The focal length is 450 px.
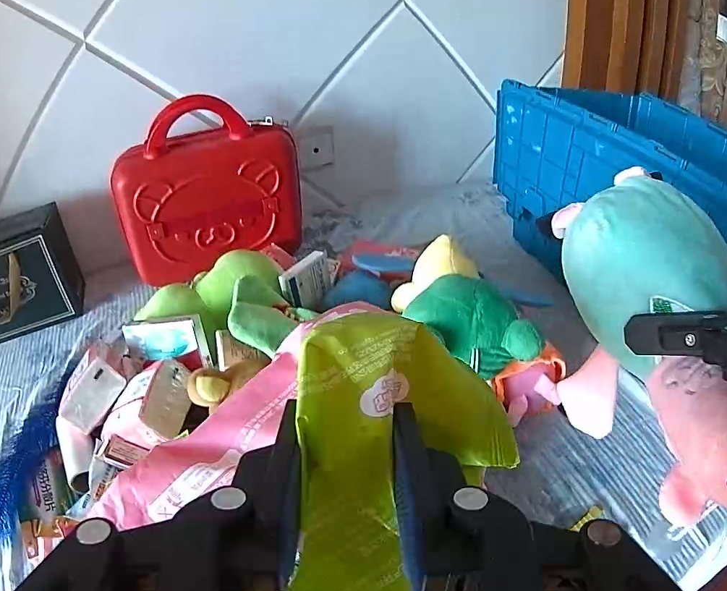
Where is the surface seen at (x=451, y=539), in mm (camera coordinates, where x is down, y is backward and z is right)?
(44, -71, 16)

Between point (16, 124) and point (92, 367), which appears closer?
point (92, 367)

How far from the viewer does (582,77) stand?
889mm

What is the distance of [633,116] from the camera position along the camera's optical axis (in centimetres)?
77.5

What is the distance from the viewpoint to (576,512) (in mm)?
396

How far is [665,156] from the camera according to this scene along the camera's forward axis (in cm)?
40.5

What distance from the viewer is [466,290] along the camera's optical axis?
16.19 inches

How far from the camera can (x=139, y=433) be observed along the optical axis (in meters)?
0.392

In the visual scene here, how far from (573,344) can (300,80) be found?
0.651 meters

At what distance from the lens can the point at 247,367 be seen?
0.400 meters

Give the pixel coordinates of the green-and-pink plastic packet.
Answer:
(368, 440)

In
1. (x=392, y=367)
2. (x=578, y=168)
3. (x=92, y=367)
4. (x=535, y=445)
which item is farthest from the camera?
(x=578, y=168)

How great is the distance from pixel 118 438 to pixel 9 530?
7.47 inches

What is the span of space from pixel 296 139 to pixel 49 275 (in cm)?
51.2

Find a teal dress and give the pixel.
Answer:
[656, 275]

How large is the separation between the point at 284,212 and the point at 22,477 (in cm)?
54.5

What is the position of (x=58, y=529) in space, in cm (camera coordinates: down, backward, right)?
(24.8, -34.0, -32.1)

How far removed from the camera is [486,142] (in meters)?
1.019

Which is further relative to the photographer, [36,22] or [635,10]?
[635,10]
